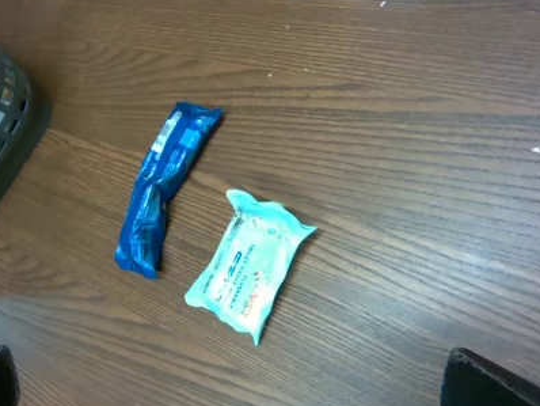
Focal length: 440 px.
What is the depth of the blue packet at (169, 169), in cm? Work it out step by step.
Real span ≈ 18.6 cm
Edge pixels: (129, 270), (195, 104)
Span in the image = √((195 - 129)² + (270 - 104)²) = 179 px
Depth = focal length · real span / span in the image = 440 · 18.6 / 179 = 45.7 cm
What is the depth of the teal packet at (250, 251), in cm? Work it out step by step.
Real span ≈ 11.6 cm
Edge pixels: (218, 316), (275, 203)
Span in the image = √((275 - 218)² + (316 - 203)²) = 127 px
Depth = focal length · real span / span in the image = 440 · 11.6 / 127 = 40.2 cm
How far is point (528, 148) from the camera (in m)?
0.33
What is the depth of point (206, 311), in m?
0.43
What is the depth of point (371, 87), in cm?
39.8
